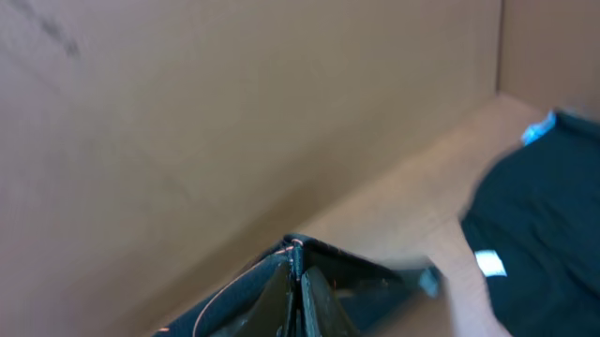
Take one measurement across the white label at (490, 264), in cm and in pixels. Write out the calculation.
Actual size ≈ 4.2 cm
Opposite edges: (485, 250), (494, 275)
Size in the image = √((494 - 485)² + (275 - 250)²) = 27 px
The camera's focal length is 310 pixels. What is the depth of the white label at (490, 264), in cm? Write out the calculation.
Depth = focal length · actual size / size in the image = 310 · 4.2 / 27 = 48.2 cm
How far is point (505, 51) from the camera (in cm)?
61.9
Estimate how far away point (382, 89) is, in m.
0.556
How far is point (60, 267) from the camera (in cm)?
50.2
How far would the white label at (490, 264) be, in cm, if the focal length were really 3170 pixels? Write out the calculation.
Depth = focal length · actual size / size in the image = 3170 · 4.2 / 27 = 493.1 cm
